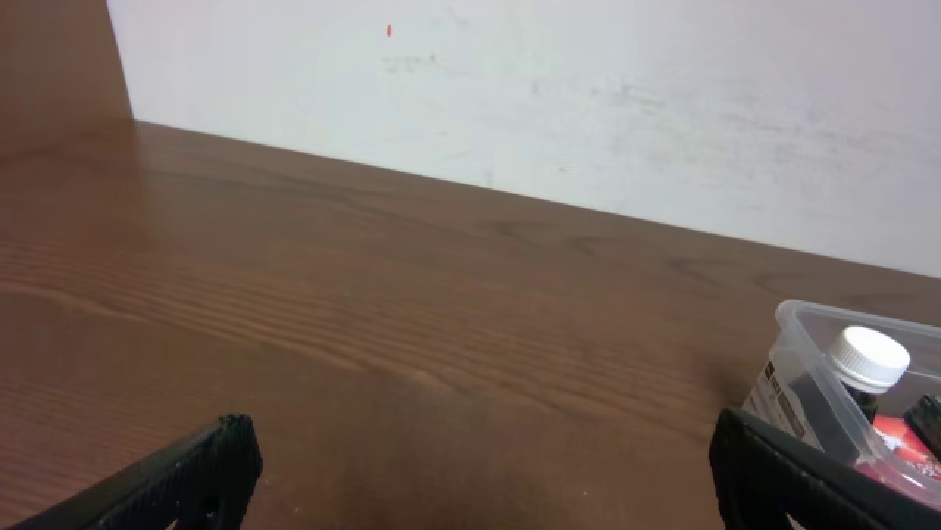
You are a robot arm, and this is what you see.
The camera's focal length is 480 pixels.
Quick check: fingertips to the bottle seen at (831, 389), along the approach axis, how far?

11.0 cm

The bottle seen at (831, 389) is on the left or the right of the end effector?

right

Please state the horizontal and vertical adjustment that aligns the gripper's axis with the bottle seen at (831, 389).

right by 17.5 cm, down by 8.4 cm

